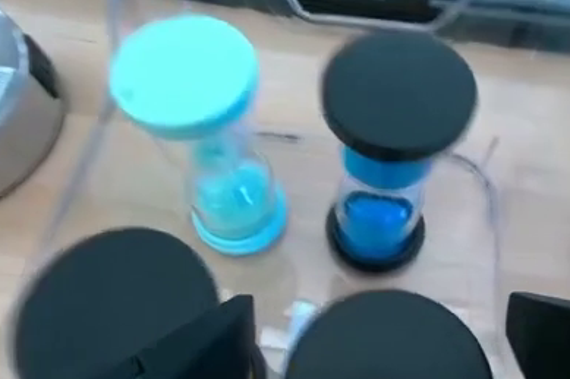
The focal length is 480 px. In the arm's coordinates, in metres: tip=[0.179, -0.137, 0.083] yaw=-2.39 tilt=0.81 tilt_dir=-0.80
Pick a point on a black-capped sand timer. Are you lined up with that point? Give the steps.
Black-capped sand timer: at (387, 376)
Where the gripper would land if it went straight down: (388, 317)
Gap right in the picture ≈ 0.000 m
Gap up in the picture ≈ -0.013 m
Picture right, in the arm's axes = (cos(yaw), sin(yaw)) = (cos(-2.39), sin(-2.39)) = (-0.731, -0.683)
Picture up, in the arm's axes = (-sin(yaw), cos(yaw)) = (0.683, -0.731)
Move = gap right × picture right + gap up × picture up = 0.000 × (-0.731, -0.683) + (-0.013) × (0.683, -0.731) = (-0.009, 0.010) m
Target = tip + move = (0.179, -0.137) + (-0.009, 0.010) = (0.170, -0.127) m
Length of the move = √((-0.009)² + 0.010²) = 0.013 m
Lined up (within 0.02 m)? 0.013 < 0.02, so yes
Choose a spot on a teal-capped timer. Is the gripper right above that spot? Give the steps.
Teal-capped timer: at (189, 75)
Where the gripper would land if it went straight down: (388, 317)
Gap right in the picture ≈ -0.056 m
Gap up in the picture ≈ 0.074 m
Picture right, in the arm's axes = (cos(yaw), sin(yaw)) = (cos(-2.39), sin(-2.39)) = (-0.731, -0.683)
Picture up, in the arm's axes = (-sin(yaw), cos(yaw)) = (0.683, -0.731)
Move = gap right × picture right + gap up × picture up = -0.056 × (-0.731, -0.683) + 0.074 × (0.683, -0.731) = (0.091, -0.016) m
Target = tip + move = (0.179, -0.137) + (0.091, -0.016) = (0.270, -0.153) m
Length of the move = √(0.091² + (-0.016)²) = 0.092 m
Lined up (within 0.02 m)? 0.092 ≥ 0.02, so no
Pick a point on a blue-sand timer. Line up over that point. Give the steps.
Blue-sand timer: at (397, 98)
Where the gripper would land if it went straight down: (388, 317)
Gap right in the picture ≈ 0.006 m
Gap up in the picture ≈ 0.063 m
Picture right, in the arm's axes = (cos(yaw), sin(yaw)) = (cos(-2.39), sin(-2.39)) = (-0.731, -0.683)
Picture up, in the arm's axes = (-sin(yaw), cos(yaw)) = (0.683, -0.731)
Move = gap right × picture right + gap up × picture up = 0.006 × (-0.731, -0.683) + 0.063 × (0.683, -0.731) = (0.039, -0.050) m
Target = tip + move = (0.179, -0.137) + (0.039, -0.050) = (0.218, -0.187) m
Length of the move = √(0.039² + (-0.050)²) = 0.063 m
Already lined up (within 0.02 m)? 0.063 ≥ 0.02, so no
